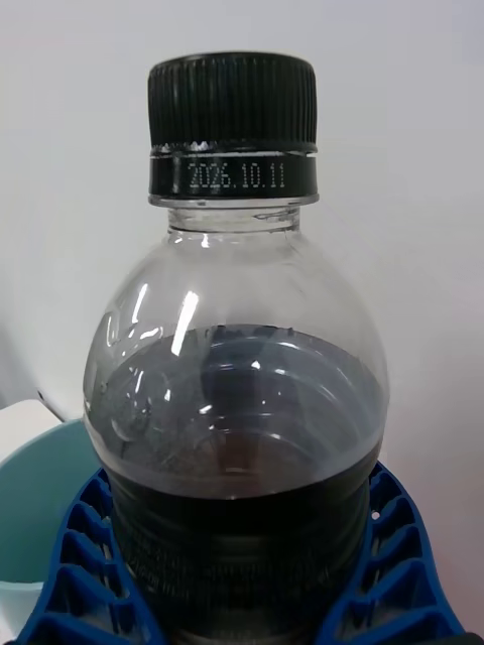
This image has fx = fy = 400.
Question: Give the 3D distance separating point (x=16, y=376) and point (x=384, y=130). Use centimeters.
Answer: Approx. 86.6 cm

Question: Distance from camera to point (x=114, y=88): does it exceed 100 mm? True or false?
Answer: True

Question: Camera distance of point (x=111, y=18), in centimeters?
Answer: Approx. 23.3 cm

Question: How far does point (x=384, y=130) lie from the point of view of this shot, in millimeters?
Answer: Approx. 158 mm

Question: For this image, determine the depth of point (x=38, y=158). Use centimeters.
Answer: Approx. 37.5 cm

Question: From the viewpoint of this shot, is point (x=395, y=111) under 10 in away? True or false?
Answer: True

